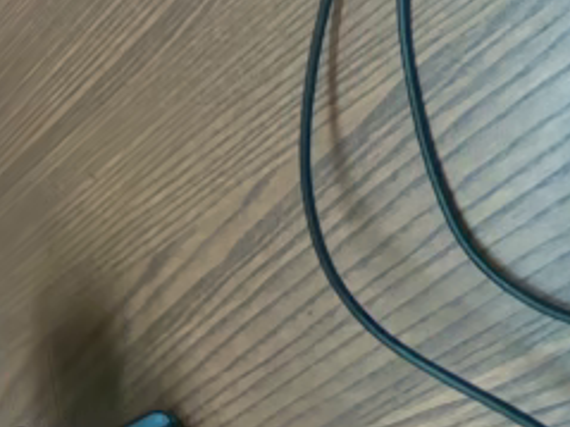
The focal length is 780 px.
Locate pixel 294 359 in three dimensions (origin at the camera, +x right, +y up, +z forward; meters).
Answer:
(0.005, -0.066, 0.354)

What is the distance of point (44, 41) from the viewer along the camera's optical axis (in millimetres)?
429

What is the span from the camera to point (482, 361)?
30.4 centimetres

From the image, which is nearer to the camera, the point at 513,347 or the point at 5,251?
the point at 513,347

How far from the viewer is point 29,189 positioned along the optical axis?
44.4cm

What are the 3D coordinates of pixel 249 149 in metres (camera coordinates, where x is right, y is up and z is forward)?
(-0.016, 0.030, 0.359)

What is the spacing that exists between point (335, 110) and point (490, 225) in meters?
0.084

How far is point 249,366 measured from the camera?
36.8cm

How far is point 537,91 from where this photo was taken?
28.5 cm

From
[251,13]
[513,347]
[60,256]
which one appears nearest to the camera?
[513,347]

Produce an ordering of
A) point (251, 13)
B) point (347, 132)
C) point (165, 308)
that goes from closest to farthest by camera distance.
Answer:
point (347, 132) → point (251, 13) → point (165, 308)

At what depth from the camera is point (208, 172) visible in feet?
1.226

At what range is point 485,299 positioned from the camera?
0.989ft

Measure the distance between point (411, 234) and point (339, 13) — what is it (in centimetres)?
9.9

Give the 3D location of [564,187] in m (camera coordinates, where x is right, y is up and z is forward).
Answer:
(0.104, 0.010, 0.282)

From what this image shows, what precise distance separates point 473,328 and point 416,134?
0.266ft

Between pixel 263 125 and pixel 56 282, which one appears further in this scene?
pixel 56 282

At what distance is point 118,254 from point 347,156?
145mm

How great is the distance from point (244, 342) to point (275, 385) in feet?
0.083

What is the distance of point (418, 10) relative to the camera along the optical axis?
309 mm

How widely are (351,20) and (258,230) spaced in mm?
103

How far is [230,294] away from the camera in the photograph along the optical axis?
0.371m

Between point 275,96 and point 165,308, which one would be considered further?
point 165,308
